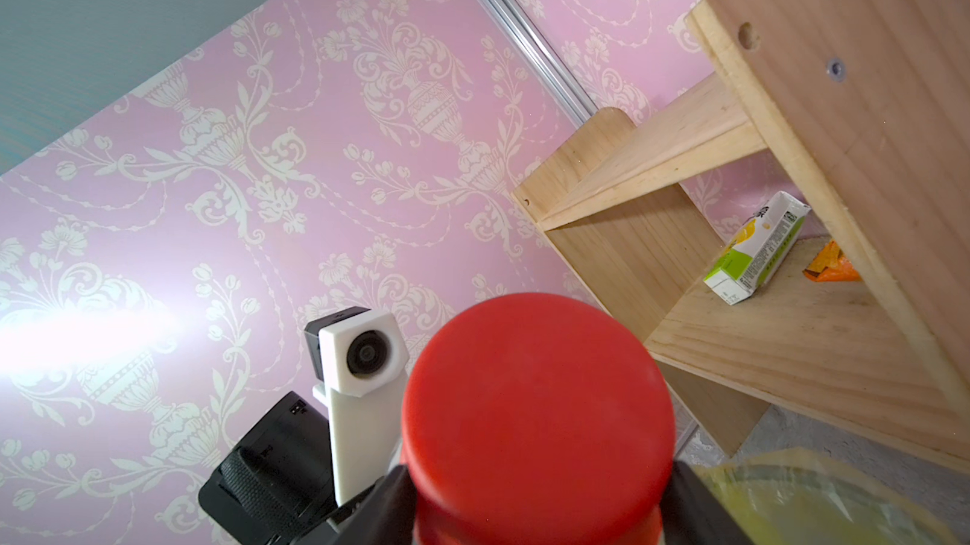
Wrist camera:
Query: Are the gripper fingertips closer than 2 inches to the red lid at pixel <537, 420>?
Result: Yes.
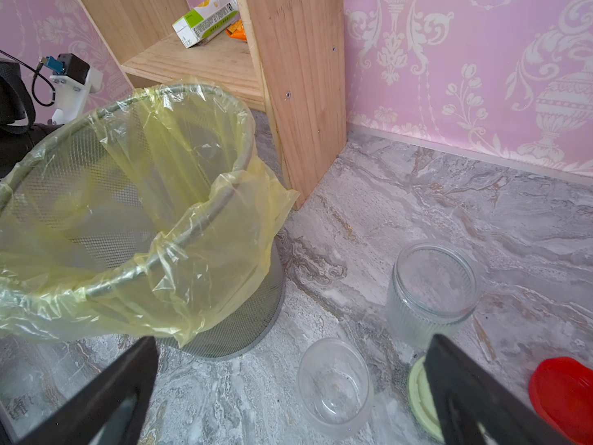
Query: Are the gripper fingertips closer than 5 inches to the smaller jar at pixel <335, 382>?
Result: No.
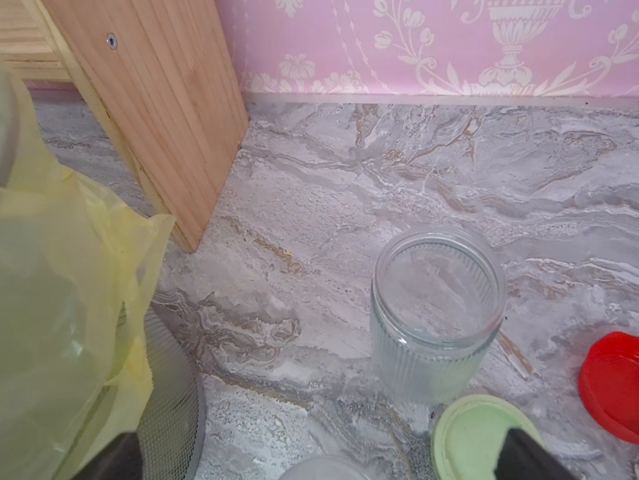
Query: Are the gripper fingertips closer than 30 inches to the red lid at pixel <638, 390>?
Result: Yes.
